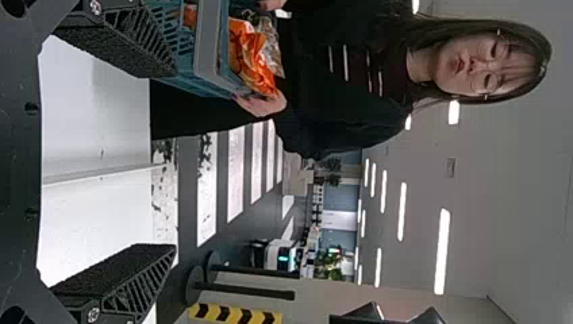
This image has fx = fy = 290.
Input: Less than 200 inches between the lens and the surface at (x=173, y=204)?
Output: yes
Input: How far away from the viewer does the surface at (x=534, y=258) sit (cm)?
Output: About 222.6 centimeters from the camera.
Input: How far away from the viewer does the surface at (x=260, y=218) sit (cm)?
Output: Roughly 484.3 centimeters from the viewpoint.
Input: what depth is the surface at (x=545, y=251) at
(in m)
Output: Estimated at 2.127 meters.
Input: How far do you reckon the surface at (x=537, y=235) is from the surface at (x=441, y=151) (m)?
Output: Roughly 2.195 meters in a straight line.
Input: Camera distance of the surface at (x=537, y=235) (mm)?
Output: It's 2217 millimeters away.
